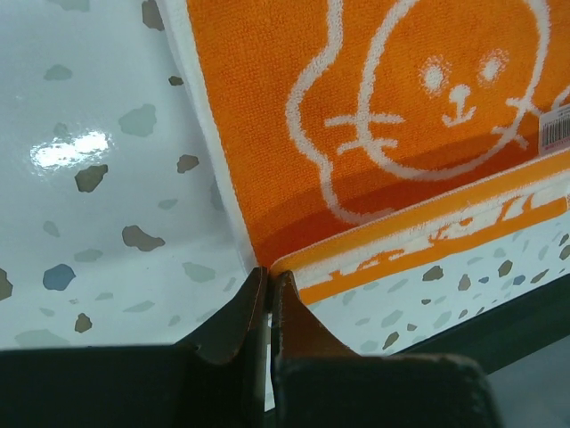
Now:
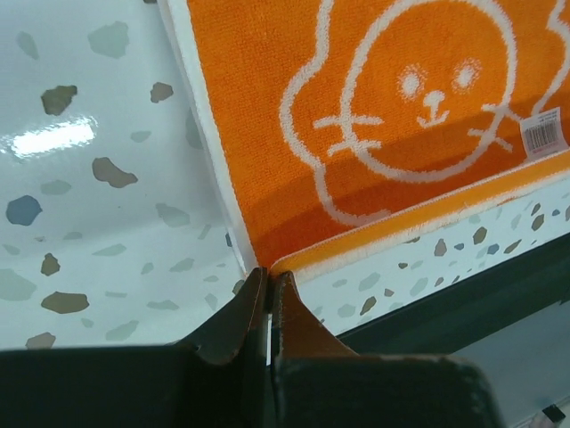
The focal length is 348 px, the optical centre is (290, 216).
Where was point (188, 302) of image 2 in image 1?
hidden
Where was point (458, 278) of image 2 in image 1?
[482, 309]
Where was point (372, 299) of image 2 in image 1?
[395, 334]
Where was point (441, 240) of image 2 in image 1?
[465, 275]
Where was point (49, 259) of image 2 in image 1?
[82, 318]
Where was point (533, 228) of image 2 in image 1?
[561, 258]
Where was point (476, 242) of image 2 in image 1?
[501, 275]
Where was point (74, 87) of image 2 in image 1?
[105, 166]
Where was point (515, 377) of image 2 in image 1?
[543, 399]
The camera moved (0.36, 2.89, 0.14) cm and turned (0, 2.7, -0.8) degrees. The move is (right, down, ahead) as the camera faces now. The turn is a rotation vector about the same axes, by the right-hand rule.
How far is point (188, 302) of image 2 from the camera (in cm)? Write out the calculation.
In image 1: hidden, so can't triangulate
Depth ~ 21.3 cm
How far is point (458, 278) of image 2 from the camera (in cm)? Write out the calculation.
In image 1: (482, 309)
Lens distortion: small
Corrected for the turn = (482, 309) rotated by (0, -2.7, 0.8) degrees = (460, 309)
Disparity in y = 309 - 278 = 31 px
Pixels from centre = 309 - 216 = 93 px
Depth = (focal length * move down - pixels from centre * move ahead) / disparity = (348 * 2.89 - 93 * 0.14) / 31 = (1005.72 - 13.02) / 31 = 992.7 / 31 = 32.0 cm
